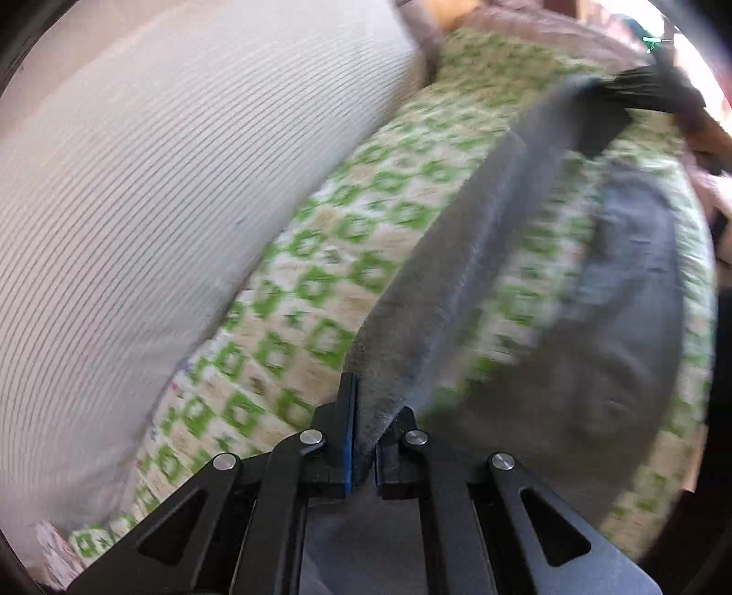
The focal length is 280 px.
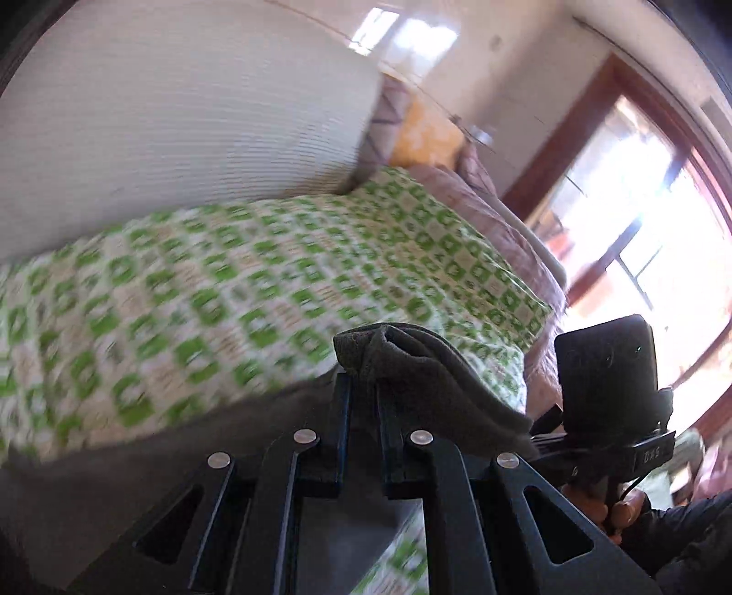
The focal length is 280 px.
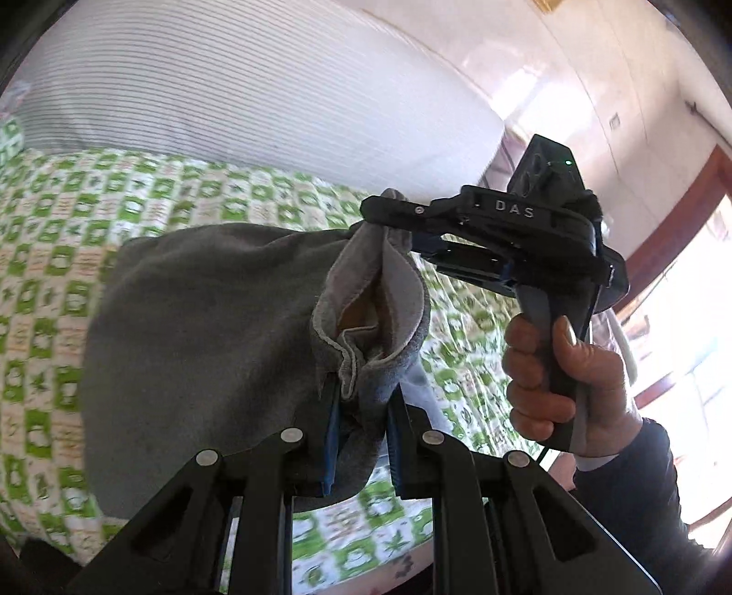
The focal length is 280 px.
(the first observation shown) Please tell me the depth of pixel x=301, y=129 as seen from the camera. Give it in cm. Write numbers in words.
Thirty-four centimetres
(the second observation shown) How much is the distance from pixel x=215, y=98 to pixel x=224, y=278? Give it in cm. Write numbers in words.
Twenty-eight centimetres
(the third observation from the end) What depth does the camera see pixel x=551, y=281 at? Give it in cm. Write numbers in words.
Twenty-three centimetres
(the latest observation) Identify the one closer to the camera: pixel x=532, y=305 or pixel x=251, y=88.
Pixel x=532, y=305
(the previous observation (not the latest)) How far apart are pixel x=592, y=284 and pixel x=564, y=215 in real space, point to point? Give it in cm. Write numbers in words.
Fifty-one centimetres
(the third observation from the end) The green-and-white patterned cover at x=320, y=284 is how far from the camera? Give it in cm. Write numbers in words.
Thirty centimetres
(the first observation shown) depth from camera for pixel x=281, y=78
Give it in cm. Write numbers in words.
Twenty-eight centimetres
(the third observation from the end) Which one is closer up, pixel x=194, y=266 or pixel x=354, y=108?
Pixel x=194, y=266
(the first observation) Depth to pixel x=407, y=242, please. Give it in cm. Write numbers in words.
Twenty-nine centimetres
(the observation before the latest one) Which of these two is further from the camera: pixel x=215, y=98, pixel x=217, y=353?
Pixel x=215, y=98
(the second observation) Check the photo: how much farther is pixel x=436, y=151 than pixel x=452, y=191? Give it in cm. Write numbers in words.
Twenty-four centimetres
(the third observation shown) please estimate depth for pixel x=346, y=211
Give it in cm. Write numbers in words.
Forty-four centimetres
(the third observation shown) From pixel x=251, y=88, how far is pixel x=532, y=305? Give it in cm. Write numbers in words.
Forty-nine centimetres
